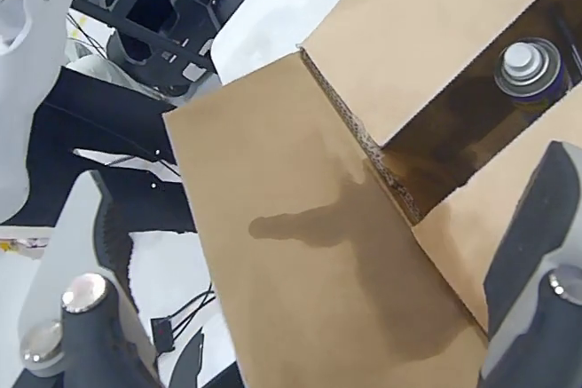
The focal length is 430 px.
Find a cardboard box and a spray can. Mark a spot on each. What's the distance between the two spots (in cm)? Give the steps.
Cardboard box: at (355, 182), depth ≈ 27.5 cm
Spray can: at (532, 71), depth ≈ 27.8 cm
Offset in the image plane ≈ 13.8 cm
Depth offset = 27.8 − 27.5 = 0.3 cm
Straight-line distance = √(offset in the image plane² + depth offset²) = √(13.8² + 0.3²) = 13.8 cm
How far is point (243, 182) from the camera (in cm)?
28.4
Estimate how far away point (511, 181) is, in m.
0.22
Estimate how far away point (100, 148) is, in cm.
93.7
